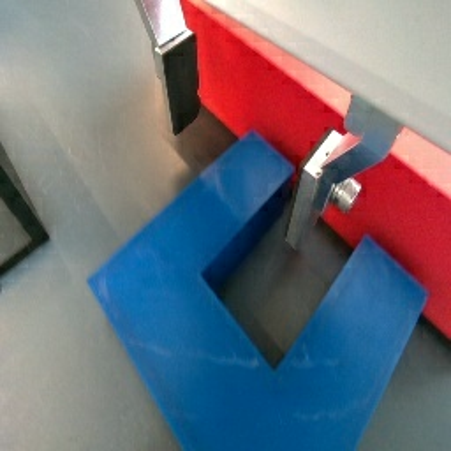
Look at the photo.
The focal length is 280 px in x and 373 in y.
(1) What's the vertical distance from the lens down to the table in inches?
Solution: The lens's height over the table is 5.2 inches.
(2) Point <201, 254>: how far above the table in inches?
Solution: Relative to the table, the height of point <201, 254> is 1.2 inches.
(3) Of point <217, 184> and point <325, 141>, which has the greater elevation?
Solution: The one that's higher is point <325, 141>.
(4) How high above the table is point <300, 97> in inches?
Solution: Relative to the table, the height of point <300, 97> is 1.9 inches.
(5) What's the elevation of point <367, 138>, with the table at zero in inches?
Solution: Measured up from the table, point <367, 138> is at 2.8 inches.
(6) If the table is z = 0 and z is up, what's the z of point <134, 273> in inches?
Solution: Point <134, 273> is 1.2 inches above the table.
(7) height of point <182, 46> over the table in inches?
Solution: Point <182, 46> is 2.0 inches above the table.
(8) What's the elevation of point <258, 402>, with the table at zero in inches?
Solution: Measured up from the table, point <258, 402> is at 1.2 inches.
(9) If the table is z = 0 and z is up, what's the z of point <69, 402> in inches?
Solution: Relative to the table, the height of point <69, 402> is 0.0 inches.
